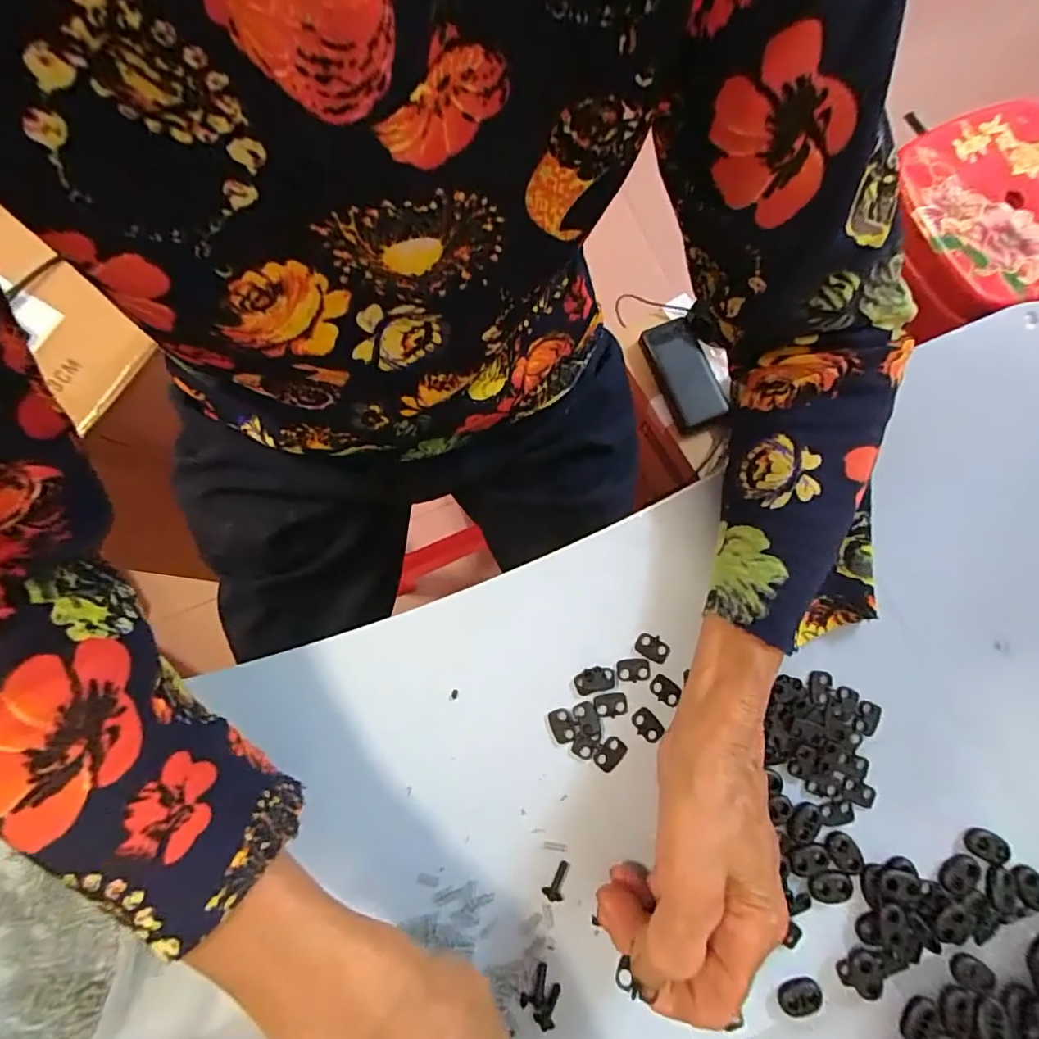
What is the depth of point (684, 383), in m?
0.742
